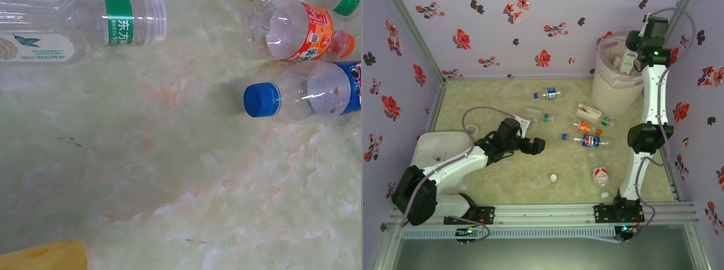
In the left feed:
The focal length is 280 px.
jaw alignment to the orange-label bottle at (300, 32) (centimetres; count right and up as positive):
(7.0, 4.0)
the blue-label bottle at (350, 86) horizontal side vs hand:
right
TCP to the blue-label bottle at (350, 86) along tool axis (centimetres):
19.7
